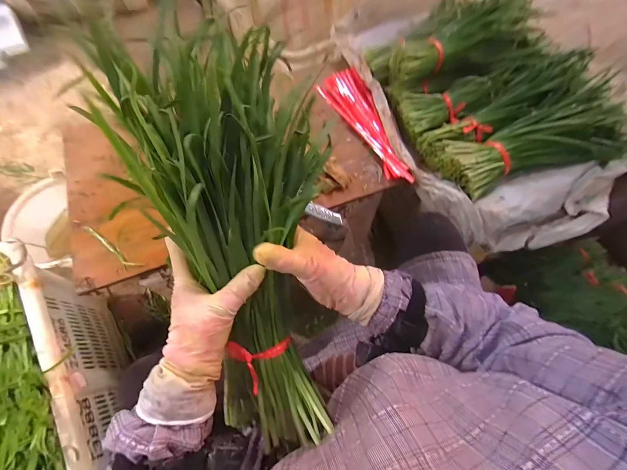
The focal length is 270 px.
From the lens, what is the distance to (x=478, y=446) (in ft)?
0.550

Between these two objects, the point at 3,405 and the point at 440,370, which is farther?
the point at 3,405

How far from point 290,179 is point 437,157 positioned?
1.403 ft

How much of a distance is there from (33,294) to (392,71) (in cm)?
89.1

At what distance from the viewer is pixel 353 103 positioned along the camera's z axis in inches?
25.88

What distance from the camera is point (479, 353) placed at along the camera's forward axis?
0.272 m

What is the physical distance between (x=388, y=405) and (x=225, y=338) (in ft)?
0.523

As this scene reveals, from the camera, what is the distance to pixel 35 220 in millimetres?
739

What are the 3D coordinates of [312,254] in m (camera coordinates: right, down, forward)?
(-0.001, 0.021, 0.289)

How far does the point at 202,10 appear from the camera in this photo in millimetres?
1373

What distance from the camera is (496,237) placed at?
0.566 metres

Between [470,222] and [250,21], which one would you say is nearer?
[470,222]

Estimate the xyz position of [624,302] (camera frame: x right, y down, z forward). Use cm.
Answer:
(72.6, 15.8, 63.2)

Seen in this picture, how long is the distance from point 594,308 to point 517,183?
43.0 centimetres

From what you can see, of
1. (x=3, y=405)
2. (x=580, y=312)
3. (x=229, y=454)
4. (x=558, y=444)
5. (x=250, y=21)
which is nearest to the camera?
(x=558, y=444)

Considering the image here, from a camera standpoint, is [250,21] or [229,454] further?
[250,21]

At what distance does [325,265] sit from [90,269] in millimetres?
499

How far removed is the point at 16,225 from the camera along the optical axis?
70.4 centimetres

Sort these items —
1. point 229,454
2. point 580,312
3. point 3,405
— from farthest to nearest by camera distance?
point 580,312, point 3,405, point 229,454

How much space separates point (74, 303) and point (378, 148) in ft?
2.649

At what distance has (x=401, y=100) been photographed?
2.047ft

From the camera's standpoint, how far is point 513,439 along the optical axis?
158 millimetres

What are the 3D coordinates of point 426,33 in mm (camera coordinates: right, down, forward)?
(268, -480, 644)
